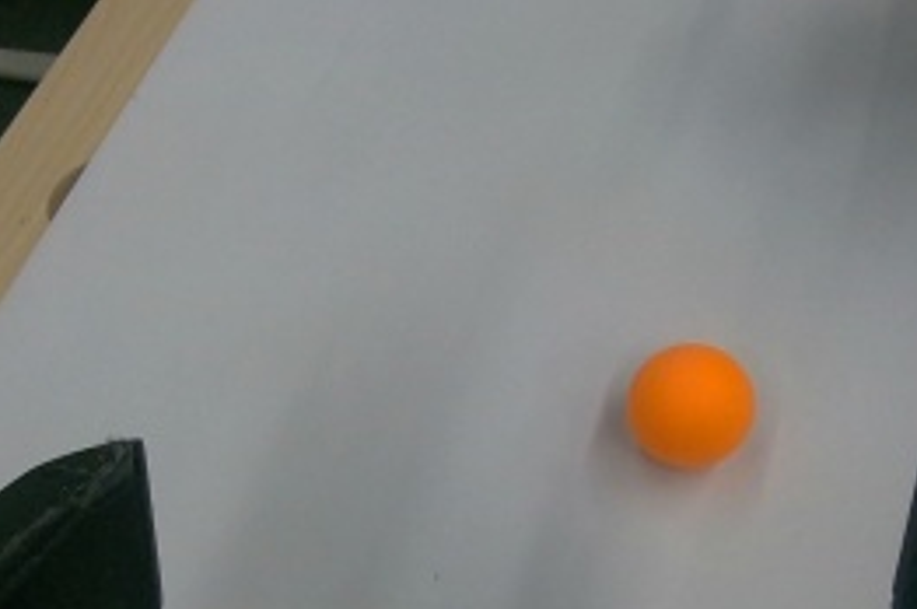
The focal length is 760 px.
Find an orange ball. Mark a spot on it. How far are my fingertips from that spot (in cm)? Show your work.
Where the fingertips would meet: pixel (523, 467), depth ~ 11.4 cm
Orange ball: pixel (691, 407), depth ~ 23.3 cm
Forward = object depth - fingertip depth = 23.3 - 11.4 = 11.9 cm
Right of the fingertips ~ 6.2 cm
Down from the fingertips ~ -1.0 cm
Straight-line distance = sqrt(forward**2 + right**2 + down**2) = sqrt(11.9**2 + 6.2**2 + (-1.0)**2) = 13.5 cm
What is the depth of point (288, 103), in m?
0.378
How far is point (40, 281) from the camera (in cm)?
35.8
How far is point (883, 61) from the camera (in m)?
0.319
